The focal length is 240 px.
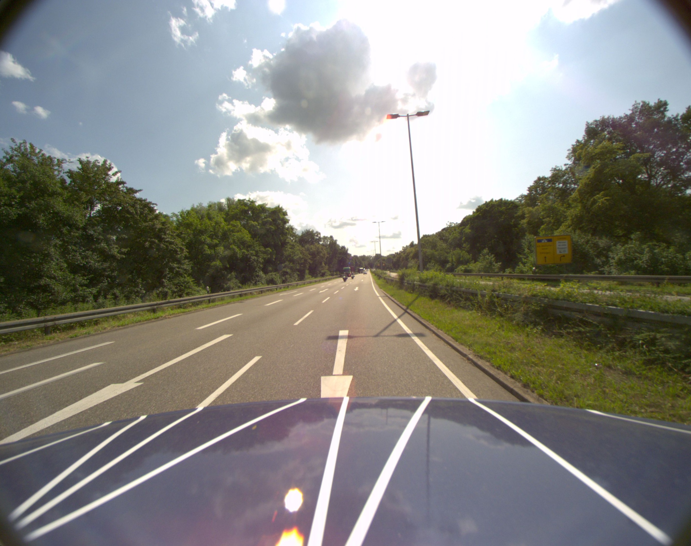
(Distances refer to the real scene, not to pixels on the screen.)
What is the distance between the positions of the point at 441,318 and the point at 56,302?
48.9ft

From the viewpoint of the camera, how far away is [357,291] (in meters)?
21.3

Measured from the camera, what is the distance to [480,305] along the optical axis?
6816 millimetres

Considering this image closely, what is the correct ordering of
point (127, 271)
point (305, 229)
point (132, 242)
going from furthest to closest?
point (305, 229) → point (132, 242) → point (127, 271)

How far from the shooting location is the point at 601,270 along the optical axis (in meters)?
17.2

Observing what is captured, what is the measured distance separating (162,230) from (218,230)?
11.4 meters

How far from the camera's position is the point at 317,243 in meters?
63.6

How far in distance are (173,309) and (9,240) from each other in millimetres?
6121

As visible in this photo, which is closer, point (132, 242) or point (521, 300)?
point (521, 300)

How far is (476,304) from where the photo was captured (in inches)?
289

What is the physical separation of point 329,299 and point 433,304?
7547 millimetres

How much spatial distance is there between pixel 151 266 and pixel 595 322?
20.3m

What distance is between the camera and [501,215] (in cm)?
5341

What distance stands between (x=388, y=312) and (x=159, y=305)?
417 inches

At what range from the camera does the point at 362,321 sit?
849cm

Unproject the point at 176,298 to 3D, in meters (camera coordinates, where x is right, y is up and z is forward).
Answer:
(-9.75, -1.33, 13.87)

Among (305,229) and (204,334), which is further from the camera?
(305,229)

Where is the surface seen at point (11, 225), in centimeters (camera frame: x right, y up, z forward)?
(-1202, 180, 869)

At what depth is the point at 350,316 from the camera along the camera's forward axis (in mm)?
9310

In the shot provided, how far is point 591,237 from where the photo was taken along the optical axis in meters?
19.1

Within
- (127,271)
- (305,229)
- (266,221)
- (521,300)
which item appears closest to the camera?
(521,300)

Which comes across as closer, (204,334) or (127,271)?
(204,334)

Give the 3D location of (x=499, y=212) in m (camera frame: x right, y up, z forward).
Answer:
(33.77, 14.00, 53.78)
